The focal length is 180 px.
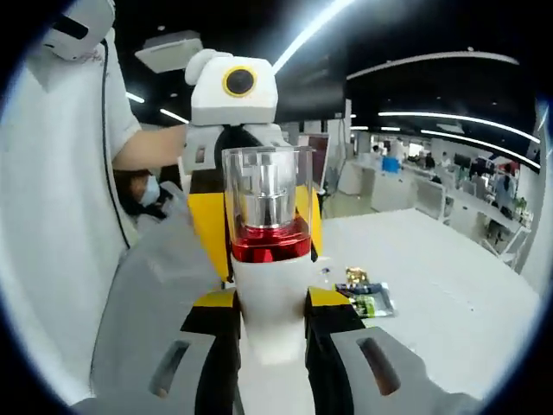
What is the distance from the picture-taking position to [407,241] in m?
0.597

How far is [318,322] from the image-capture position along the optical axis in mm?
69

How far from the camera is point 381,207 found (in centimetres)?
263.4

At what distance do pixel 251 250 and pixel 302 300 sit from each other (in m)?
0.041

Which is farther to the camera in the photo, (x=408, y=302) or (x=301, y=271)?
(x=408, y=302)

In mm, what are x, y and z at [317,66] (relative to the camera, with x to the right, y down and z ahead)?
(176, -571, 553)

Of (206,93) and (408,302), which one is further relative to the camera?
(408,302)

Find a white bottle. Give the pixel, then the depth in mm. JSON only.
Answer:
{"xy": [270, 298], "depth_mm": 82}

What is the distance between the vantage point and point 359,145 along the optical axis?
15.627ft

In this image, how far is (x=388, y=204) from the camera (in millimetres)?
2457

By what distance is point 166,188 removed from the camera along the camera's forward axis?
2.677ft

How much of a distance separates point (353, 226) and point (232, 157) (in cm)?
77.0

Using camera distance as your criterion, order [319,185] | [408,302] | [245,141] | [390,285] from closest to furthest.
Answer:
[245,141], [408,302], [390,285], [319,185]

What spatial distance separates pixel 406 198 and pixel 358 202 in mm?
1268

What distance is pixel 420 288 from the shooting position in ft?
1.155

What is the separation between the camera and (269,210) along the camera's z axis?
7.5 cm

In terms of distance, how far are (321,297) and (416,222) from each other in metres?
1.004

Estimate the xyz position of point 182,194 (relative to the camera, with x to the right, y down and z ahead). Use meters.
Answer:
(-0.482, -0.074, 0.891)

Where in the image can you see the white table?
(432, 302)
